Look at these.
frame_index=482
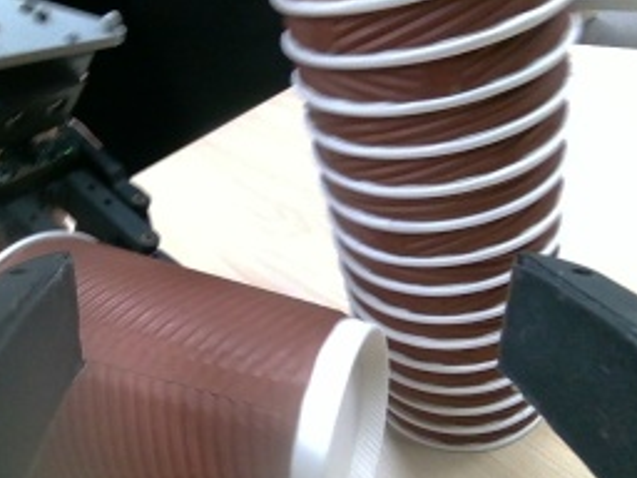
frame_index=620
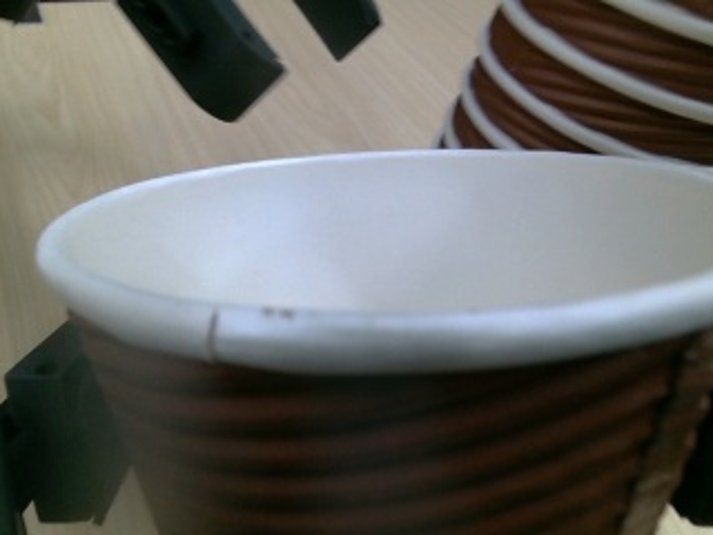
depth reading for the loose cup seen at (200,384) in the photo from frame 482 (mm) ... 139
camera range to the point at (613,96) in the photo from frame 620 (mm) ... 115
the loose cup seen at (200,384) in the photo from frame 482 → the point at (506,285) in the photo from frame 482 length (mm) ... 117
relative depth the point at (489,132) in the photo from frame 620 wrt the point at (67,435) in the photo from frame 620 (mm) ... 73
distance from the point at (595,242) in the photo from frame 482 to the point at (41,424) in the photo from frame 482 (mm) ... 342
